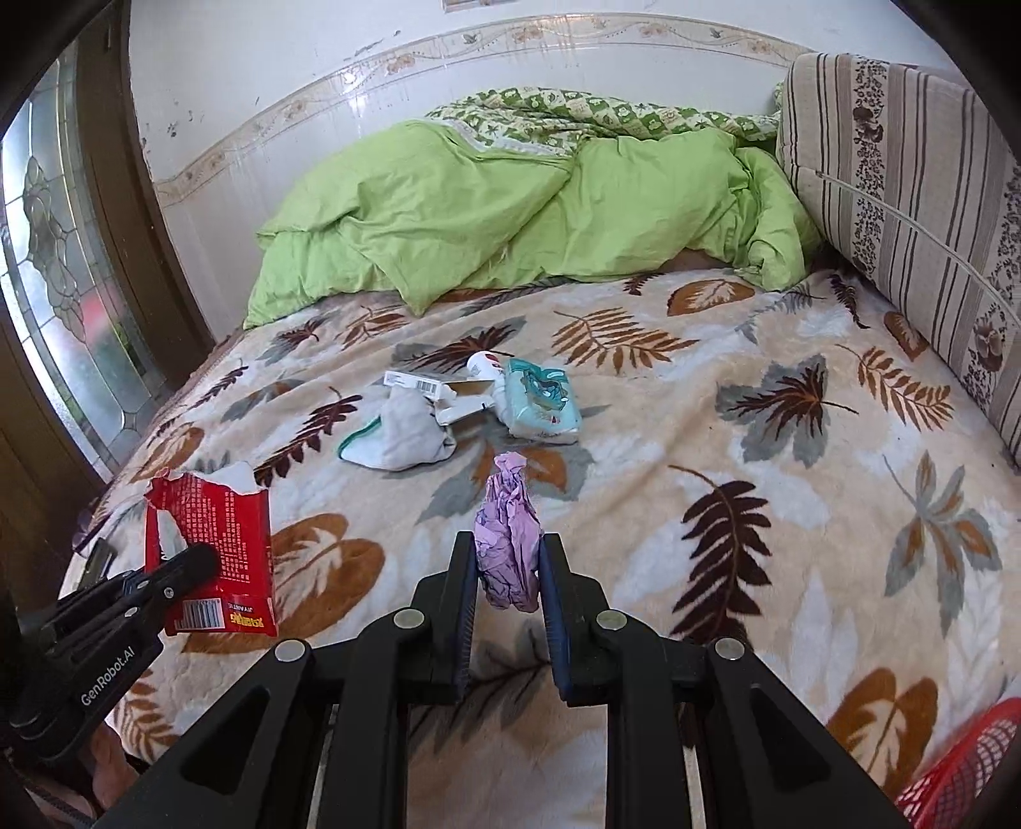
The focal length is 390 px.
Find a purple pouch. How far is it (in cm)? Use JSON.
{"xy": [508, 530], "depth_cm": 11.3}
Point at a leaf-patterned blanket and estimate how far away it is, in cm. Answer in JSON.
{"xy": [782, 473], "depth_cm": 22.2}
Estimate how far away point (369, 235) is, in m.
0.542
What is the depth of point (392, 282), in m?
0.560
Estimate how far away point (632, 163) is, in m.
0.507
